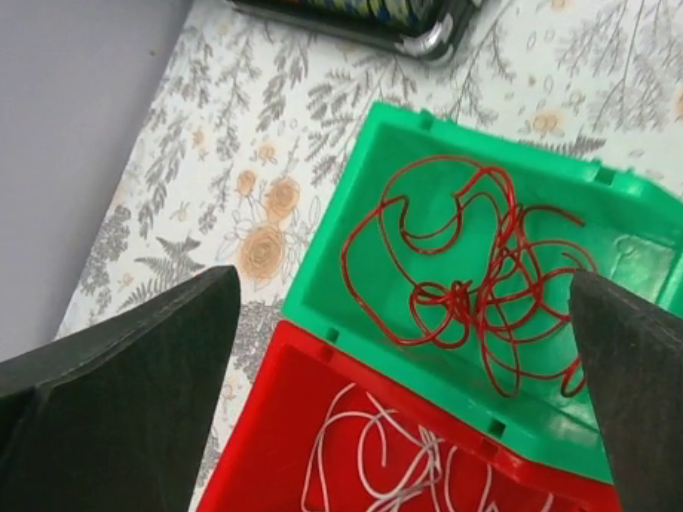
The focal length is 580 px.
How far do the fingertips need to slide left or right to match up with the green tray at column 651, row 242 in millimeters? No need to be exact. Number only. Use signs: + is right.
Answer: 124
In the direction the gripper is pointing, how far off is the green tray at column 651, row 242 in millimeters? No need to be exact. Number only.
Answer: 98
